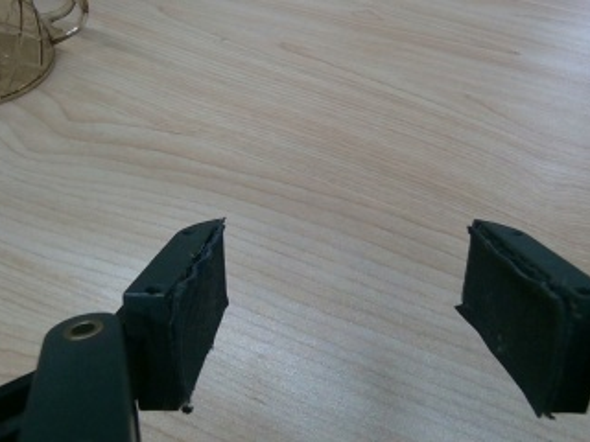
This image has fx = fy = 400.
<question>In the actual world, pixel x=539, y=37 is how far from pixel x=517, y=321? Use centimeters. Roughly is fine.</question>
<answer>Around 26 cm.</answer>
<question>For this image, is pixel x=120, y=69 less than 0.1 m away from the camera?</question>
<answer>nope</answer>
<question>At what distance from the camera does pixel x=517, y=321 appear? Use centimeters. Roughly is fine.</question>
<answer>Pixel x=517, y=321 sits about 8 cm away.</answer>
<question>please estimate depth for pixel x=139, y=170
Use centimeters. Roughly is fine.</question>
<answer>Its depth is about 19 cm.</answer>
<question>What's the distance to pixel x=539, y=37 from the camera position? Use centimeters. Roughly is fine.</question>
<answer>I'd say 26 cm.</answer>
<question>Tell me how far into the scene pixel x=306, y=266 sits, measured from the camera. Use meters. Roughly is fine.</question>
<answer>I'd estimate 0.17 m.</answer>
